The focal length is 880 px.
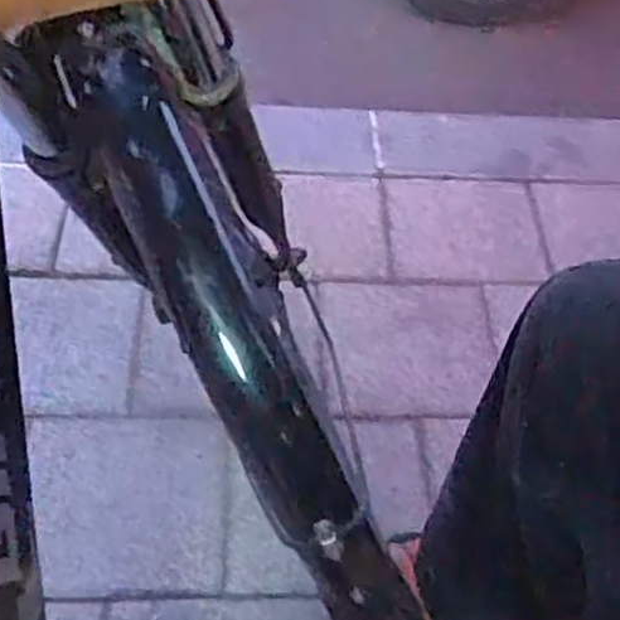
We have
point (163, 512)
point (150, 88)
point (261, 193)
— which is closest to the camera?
point (150, 88)

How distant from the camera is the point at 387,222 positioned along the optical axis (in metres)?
1.413

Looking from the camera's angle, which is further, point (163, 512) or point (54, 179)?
point (163, 512)

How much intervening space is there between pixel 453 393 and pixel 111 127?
2.353 feet

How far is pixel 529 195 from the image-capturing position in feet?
4.844

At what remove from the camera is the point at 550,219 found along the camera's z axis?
1426 millimetres

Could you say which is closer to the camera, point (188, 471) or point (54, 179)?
point (54, 179)

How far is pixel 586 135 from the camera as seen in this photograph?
1581 mm

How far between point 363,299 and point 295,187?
27.0 centimetres

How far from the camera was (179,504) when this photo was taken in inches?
41.22

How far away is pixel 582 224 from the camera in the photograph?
1.372 meters

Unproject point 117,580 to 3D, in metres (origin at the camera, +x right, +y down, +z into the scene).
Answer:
(-0.216, 0.305, 0.981)

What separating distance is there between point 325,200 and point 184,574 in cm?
67.0

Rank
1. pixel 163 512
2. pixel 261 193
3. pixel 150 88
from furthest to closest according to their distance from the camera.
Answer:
pixel 163 512 > pixel 261 193 > pixel 150 88

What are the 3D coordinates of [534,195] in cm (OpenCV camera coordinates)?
(37.5, -18.8, 147.5)

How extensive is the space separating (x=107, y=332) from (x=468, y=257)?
54.9cm

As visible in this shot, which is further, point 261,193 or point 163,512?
point 163,512

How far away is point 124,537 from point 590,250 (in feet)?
2.672

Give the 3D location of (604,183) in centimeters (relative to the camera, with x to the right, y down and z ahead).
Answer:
(49.9, -21.2, 149.8)

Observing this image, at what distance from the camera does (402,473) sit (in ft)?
3.532

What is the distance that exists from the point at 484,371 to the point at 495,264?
0.215 metres

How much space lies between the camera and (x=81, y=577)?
3.215ft

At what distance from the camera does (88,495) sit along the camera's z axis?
1.045m
